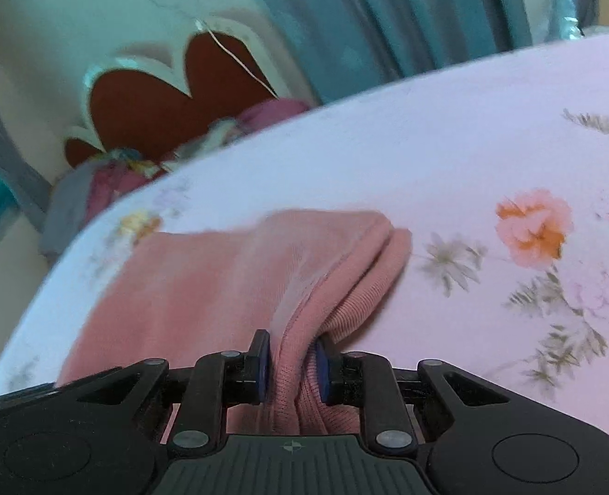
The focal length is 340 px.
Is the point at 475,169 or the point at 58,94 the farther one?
the point at 58,94

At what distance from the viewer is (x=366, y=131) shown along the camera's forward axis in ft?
1.089

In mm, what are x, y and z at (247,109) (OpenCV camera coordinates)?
(-221, -550, 1284)

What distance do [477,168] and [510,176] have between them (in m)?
0.028

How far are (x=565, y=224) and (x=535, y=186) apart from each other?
0.038 m

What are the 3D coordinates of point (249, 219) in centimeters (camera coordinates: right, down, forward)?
(-5.2, -2.6, 32.4)

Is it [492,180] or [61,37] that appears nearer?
[492,180]

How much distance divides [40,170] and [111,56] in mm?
805

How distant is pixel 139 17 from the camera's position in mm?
1054

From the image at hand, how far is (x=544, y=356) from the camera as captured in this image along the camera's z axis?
5.08 inches

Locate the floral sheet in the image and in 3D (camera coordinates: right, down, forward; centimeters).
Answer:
[524, 167], at (15.7, -5.8, 20.5)

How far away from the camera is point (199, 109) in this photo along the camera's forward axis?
1.304m

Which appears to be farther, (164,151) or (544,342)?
(164,151)

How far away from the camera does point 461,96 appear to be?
0.973ft

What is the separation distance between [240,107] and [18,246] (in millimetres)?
1333

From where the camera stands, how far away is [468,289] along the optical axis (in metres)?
0.176

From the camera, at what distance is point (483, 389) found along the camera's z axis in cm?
7.2

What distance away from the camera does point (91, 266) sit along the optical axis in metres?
0.453
